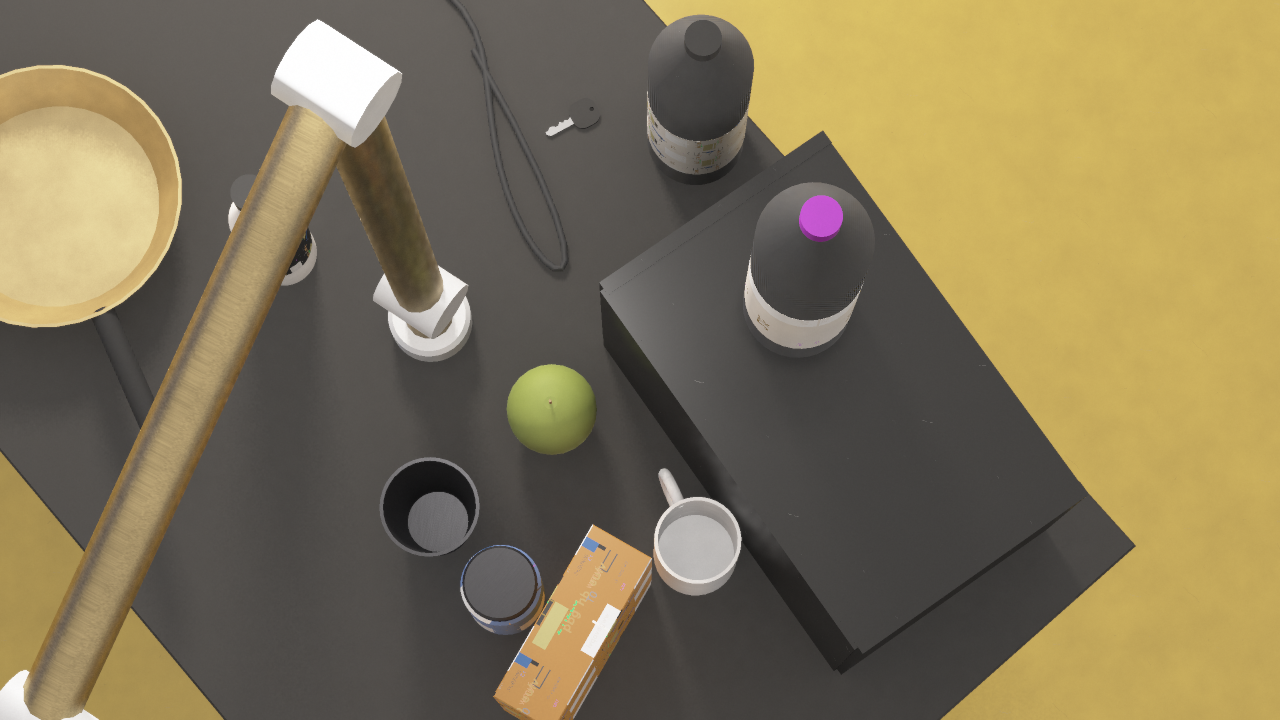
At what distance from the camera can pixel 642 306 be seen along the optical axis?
2267 millimetres

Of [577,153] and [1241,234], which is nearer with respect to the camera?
[577,153]

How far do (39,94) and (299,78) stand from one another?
883mm

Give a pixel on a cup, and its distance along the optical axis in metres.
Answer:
(429,507), 2.476 metres

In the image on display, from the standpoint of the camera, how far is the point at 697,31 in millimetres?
2235

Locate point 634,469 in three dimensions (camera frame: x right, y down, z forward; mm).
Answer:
(-5, 97, 2486)

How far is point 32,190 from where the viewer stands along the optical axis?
8.292 ft

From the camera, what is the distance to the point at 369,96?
1.708 meters

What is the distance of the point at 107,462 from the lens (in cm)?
248.7

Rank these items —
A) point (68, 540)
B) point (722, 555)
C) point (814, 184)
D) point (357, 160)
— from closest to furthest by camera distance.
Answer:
point (357, 160) < point (814, 184) < point (722, 555) < point (68, 540)

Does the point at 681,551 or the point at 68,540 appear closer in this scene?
the point at 681,551

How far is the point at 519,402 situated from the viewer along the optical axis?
2431mm

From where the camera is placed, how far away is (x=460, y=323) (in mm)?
2474

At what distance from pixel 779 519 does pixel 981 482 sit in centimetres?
16.5

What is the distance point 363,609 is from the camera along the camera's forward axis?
246.3 cm

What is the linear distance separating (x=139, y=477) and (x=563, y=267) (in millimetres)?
788

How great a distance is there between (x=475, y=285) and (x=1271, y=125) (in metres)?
1.096

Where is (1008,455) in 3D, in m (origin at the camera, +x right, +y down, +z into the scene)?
(0.296, 0.077, 2.245)
